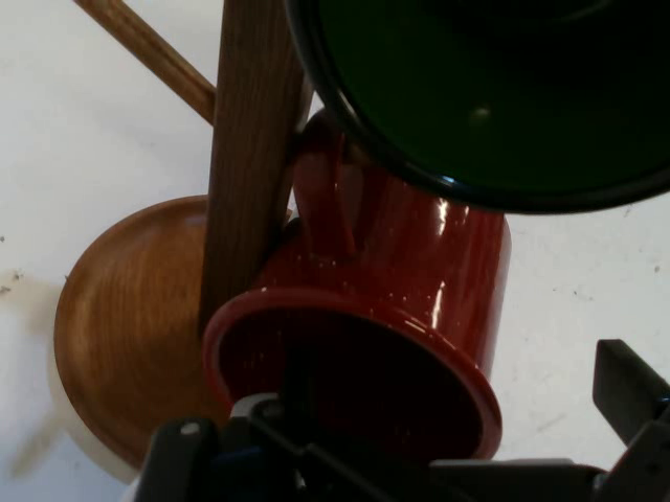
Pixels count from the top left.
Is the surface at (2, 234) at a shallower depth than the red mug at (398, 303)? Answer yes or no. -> no
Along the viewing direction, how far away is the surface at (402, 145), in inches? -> Roughly 5.1 inches from the viewpoint.
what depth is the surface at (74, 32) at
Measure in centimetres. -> Depth: 41.1 centimetres.
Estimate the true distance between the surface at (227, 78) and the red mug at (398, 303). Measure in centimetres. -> My estimate is 7.9 centimetres.
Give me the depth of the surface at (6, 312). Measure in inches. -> Roughly 11.5 inches from the viewpoint.
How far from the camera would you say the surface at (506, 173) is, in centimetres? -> Roughly 13.1 centimetres from the viewpoint.
